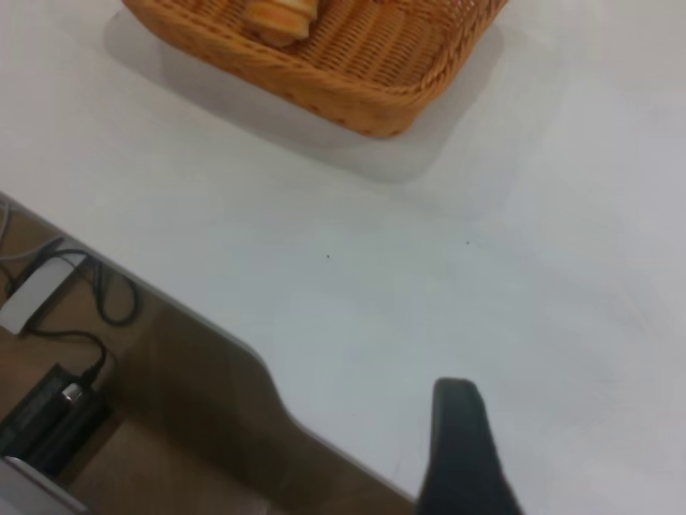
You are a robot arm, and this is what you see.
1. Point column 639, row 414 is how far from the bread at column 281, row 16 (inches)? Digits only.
14.9
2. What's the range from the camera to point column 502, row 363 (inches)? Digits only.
17.1
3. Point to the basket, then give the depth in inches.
column 354, row 90, 16.4 inches
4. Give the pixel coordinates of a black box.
column 43, row 412
